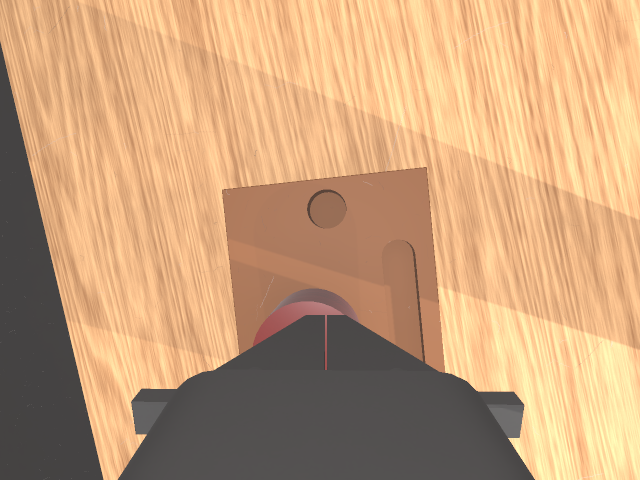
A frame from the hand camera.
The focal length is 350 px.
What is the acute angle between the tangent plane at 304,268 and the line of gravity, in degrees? 90 deg
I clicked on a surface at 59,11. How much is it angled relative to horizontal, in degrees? 0 deg
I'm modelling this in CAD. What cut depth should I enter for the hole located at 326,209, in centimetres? 1.5 cm
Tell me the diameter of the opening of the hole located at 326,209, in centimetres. 2.1 cm
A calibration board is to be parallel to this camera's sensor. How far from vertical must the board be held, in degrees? 86 deg
